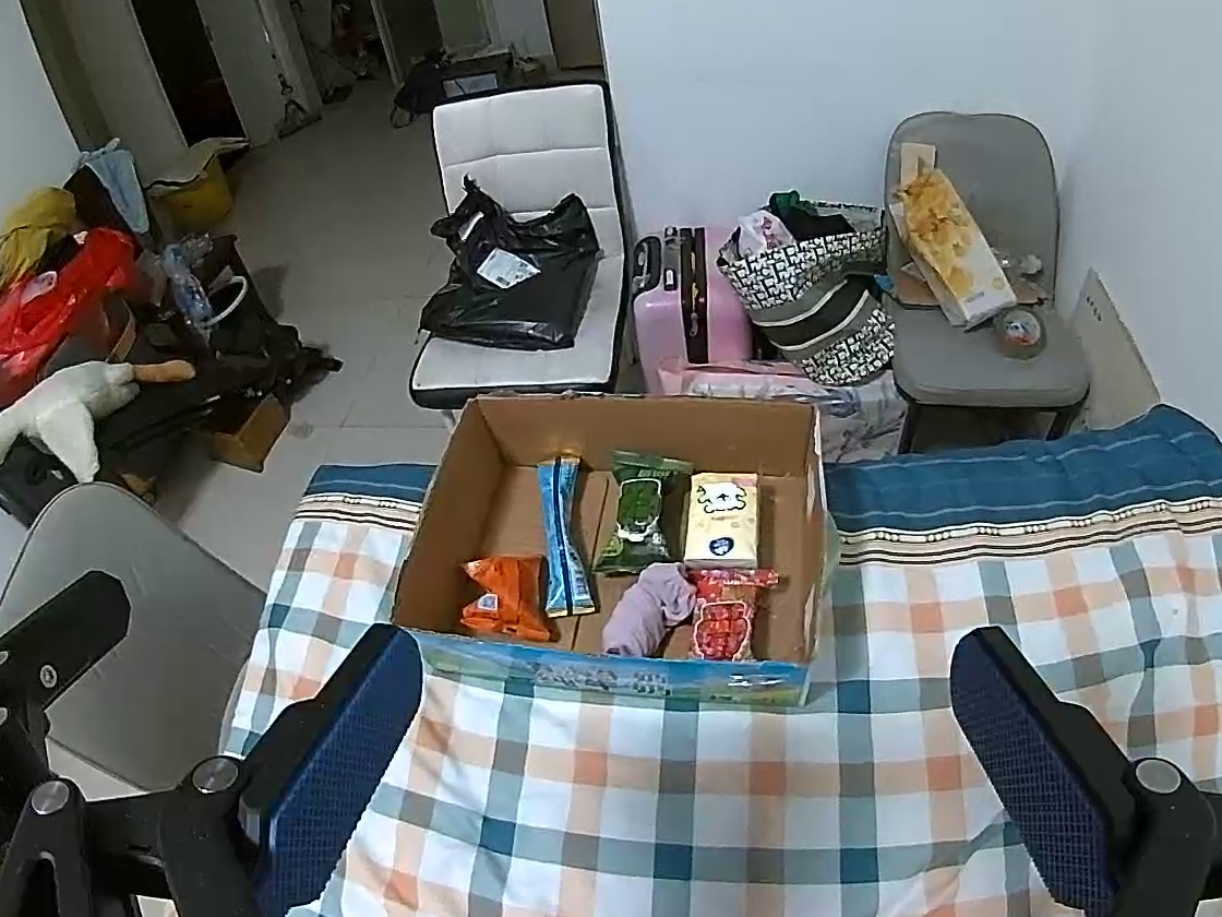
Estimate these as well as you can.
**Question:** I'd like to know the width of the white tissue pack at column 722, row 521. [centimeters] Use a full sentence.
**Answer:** In reality, the white tissue pack at column 722, row 521 is 6.2 cm wide.

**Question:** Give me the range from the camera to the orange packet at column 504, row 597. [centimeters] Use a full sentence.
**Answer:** The orange packet at column 504, row 597 is at a depth of 54.9 cm.

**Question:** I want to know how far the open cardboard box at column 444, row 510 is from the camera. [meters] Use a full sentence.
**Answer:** The estimated depth of the open cardboard box at column 444, row 510 from the camera is 0.573 m.

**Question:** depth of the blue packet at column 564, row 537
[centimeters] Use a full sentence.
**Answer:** In camera coordinates, the blue packet at column 564, row 537 has a depth of 60.2 cm.

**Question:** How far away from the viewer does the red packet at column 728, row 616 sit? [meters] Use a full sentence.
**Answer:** The red packet at column 728, row 616 sits 0.537 m from the camera.

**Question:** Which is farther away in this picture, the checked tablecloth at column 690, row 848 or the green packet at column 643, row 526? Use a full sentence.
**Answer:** Given the checked tablecloth at column 690, row 848 and the green packet at column 643, row 526, the farther one from the lens is the green packet.

